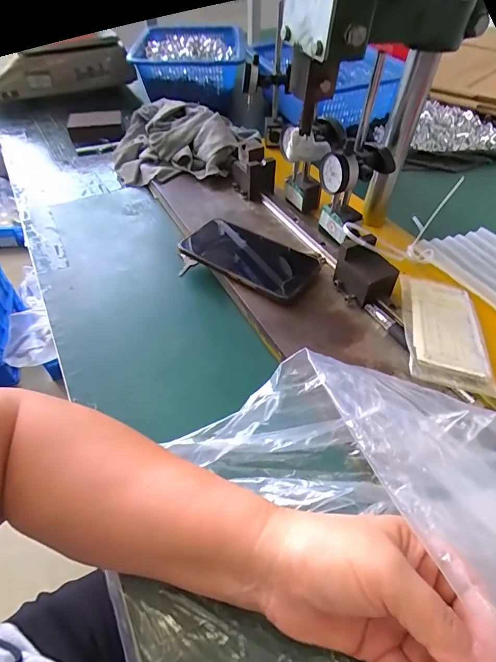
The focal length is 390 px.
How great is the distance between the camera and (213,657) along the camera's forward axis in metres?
0.231

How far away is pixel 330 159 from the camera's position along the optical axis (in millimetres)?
382

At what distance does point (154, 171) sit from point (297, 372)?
1.533 ft

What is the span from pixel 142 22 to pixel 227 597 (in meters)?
1.090

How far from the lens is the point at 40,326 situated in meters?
1.224

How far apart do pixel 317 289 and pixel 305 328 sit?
0.065 meters

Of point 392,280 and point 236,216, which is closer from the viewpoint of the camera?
point 392,280

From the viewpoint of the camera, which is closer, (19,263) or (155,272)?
(155,272)

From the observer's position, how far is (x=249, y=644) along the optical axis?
0.234m

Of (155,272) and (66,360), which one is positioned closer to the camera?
(66,360)

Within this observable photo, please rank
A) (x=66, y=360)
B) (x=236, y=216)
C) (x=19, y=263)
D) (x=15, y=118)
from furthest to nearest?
(x=19, y=263) → (x=15, y=118) → (x=236, y=216) → (x=66, y=360)

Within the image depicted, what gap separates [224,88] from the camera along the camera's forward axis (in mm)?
763

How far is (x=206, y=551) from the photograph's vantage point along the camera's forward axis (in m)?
0.216

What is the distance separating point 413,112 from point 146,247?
0.353 metres

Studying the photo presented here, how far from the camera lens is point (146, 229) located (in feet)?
1.839

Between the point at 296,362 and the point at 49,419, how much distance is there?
175mm

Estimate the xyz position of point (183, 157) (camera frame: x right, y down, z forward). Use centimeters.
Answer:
(-9.7, -26.2, 58.4)

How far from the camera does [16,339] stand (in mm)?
1222

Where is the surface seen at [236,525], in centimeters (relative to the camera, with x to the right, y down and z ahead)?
(-0.6, 11.0, 21.8)

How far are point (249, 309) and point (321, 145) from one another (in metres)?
0.191

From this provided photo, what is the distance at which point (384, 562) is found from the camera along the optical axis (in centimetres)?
18.8

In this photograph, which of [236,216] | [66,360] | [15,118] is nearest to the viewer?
[66,360]

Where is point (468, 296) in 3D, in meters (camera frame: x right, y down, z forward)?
(0.233, -0.037, 0.407)
